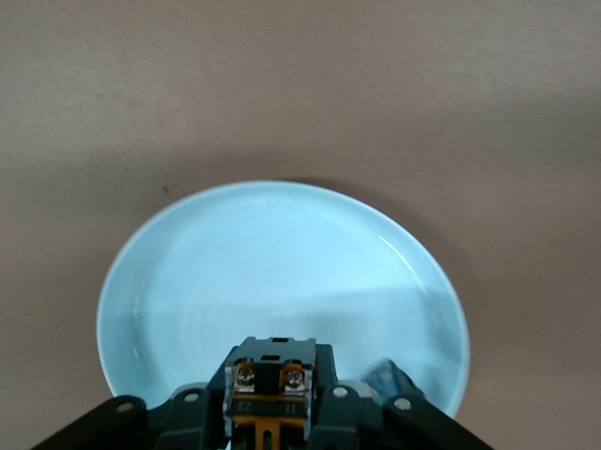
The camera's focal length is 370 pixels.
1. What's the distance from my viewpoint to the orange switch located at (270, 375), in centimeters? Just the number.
11.3
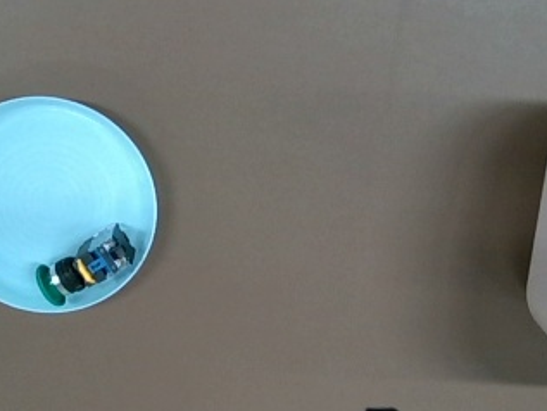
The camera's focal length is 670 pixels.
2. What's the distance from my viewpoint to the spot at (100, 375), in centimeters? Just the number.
60.5
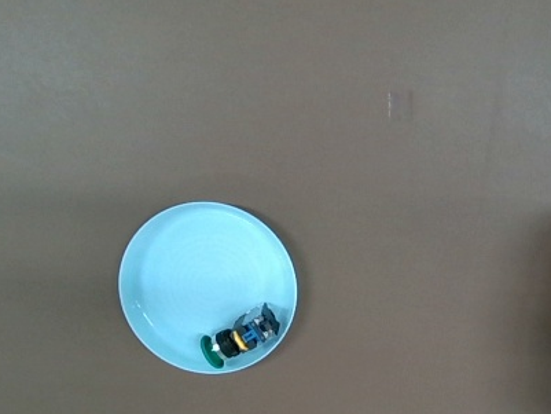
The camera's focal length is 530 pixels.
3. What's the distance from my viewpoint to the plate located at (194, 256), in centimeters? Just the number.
58.0
